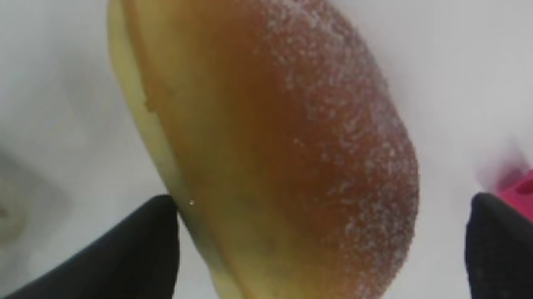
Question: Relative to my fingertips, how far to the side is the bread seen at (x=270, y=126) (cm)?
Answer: left by 1.1 centimetres

